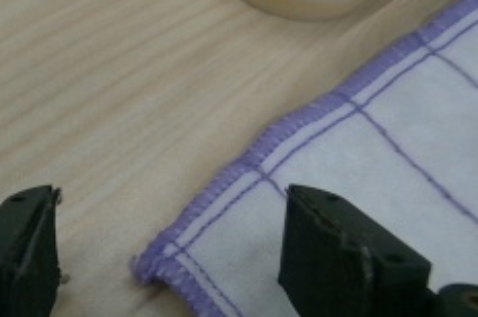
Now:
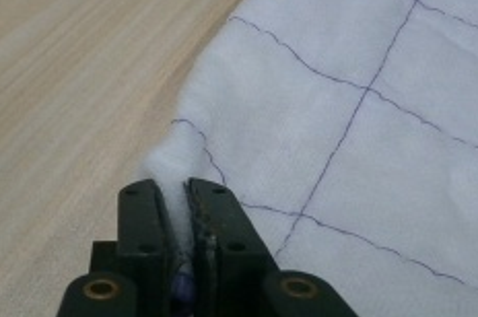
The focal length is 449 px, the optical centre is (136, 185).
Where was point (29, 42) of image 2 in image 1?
hidden
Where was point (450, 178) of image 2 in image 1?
out of view
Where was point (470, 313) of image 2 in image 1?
out of view
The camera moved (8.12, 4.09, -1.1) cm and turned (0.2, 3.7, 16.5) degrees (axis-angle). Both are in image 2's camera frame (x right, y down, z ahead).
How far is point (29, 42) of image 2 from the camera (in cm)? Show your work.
In image 1: hidden, so can't triangulate
Estimated depth ≈ 14.6 cm
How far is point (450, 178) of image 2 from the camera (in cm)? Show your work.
In image 1: out of view, so can't triangulate
Estimated depth ≈ 11.0 cm
